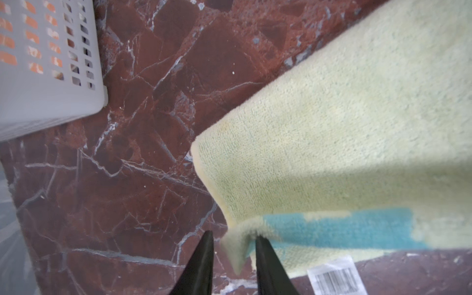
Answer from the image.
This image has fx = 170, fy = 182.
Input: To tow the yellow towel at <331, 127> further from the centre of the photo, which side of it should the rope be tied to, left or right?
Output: Right.
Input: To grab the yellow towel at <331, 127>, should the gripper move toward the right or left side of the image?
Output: Right.
